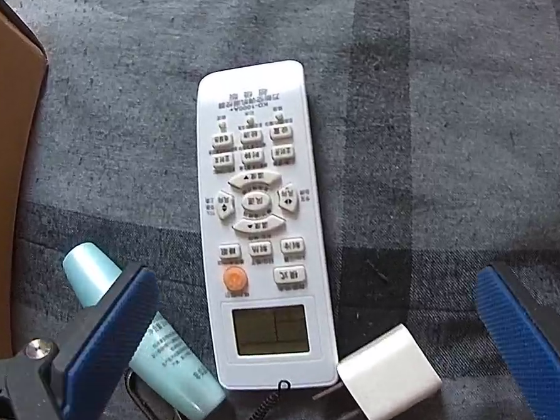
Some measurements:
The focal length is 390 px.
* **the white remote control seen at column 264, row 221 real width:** 46 mm.
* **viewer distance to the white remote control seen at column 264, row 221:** 141 mm.
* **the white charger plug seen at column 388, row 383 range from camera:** 113 mm.
